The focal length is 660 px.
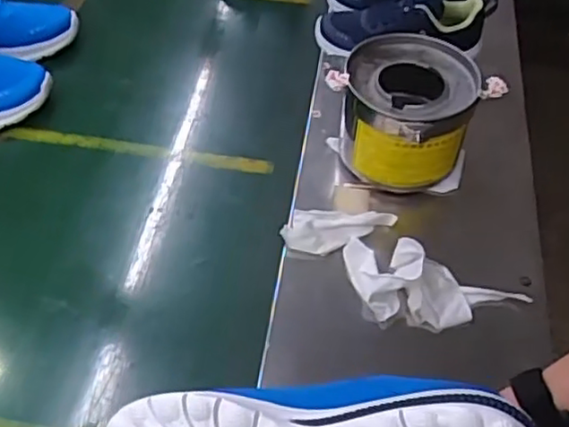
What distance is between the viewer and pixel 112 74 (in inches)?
34.15

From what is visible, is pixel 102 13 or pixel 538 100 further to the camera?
pixel 538 100

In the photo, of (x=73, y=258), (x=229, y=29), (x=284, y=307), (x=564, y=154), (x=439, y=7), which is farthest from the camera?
(x=564, y=154)

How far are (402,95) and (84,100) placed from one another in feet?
1.30

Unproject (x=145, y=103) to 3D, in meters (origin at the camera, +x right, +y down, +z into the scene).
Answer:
(-0.176, -0.139, 0.837)

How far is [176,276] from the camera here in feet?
2.26

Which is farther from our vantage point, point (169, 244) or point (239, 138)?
point (239, 138)

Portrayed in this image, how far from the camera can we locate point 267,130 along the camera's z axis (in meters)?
0.86

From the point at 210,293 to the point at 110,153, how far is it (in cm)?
22.1

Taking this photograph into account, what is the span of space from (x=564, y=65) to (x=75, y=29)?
1.45 meters

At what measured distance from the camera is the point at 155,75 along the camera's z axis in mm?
881

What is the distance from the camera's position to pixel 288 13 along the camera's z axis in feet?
3.26

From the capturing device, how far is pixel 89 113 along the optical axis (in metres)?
0.82

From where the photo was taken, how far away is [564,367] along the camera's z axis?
0.44 meters

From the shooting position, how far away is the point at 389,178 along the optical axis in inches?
27.62

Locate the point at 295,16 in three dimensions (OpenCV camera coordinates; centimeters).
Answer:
(1.6, -29.6, 99.1)

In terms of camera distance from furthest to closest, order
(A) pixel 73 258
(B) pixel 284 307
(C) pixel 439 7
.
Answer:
(C) pixel 439 7
(A) pixel 73 258
(B) pixel 284 307

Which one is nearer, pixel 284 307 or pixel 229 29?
pixel 284 307

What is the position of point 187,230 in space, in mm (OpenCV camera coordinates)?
(-107, 19, 726)

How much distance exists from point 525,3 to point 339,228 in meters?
1.30

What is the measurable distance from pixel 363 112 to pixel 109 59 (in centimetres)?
40.1

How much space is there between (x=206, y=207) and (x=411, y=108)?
25.4 cm

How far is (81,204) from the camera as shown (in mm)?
742
